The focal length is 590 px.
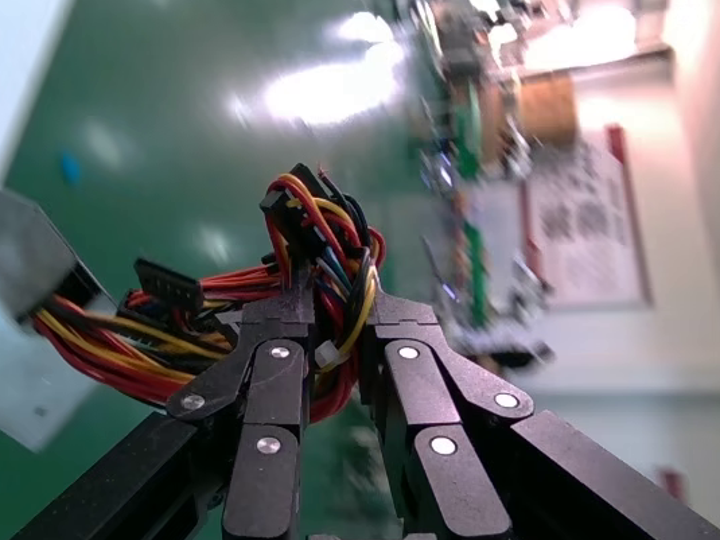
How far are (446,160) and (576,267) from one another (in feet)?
5.055

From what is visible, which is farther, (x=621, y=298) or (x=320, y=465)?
(x=621, y=298)

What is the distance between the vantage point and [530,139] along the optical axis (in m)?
5.571

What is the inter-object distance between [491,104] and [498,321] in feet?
7.062

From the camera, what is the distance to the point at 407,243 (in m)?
4.595

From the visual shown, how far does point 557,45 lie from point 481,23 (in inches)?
31.26

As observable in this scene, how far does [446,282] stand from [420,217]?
606mm

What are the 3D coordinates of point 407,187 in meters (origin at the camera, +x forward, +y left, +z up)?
(4.786, -0.362, 0.657)

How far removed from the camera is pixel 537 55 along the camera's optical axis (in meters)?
6.225

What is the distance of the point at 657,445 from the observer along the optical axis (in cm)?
452.7

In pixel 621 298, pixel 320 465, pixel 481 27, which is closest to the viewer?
pixel 320 465

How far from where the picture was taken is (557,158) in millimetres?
5488

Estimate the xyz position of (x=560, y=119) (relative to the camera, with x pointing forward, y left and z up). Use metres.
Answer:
(5.416, -1.751, 1.333)

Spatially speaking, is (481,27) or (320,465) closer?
(320,465)

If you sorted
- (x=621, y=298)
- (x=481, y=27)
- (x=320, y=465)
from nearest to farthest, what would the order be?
(x=320, y=465)
(x=621, y=298)
(x=481, y=27)

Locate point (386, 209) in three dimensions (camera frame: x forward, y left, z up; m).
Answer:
(4.164, -0.176, 0.423)

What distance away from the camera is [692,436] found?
4.480 metres

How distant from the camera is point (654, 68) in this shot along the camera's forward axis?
5611 millimetres

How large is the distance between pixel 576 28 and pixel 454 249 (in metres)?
2.649

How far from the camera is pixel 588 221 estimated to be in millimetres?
5198

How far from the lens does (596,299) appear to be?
4.958m

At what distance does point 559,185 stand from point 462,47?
2020 mm

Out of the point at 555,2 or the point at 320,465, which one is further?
the point at 555,2
